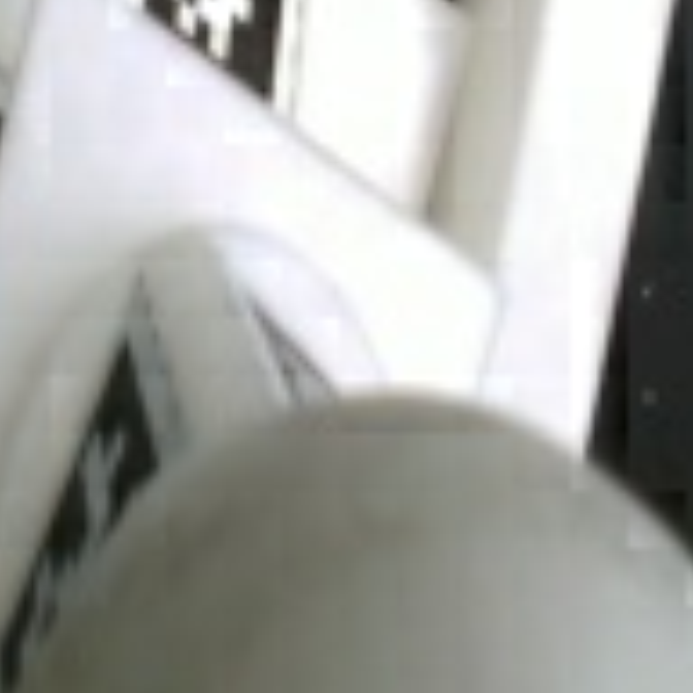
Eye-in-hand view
[request] Let me know the depth of pixel (595, 328). Round it.
[reply] Around 17cm
[request] Guess how far pixel (342, 292) is from the lens. Round it.
[reply] Around 12cm
[request] I need to know if pixel (277, 277) is closer than 6cm to the camera. True or false?
[reply] False
[request] Report the depth value at pixel (32, 147). Round it.
[reply] Around 11cm
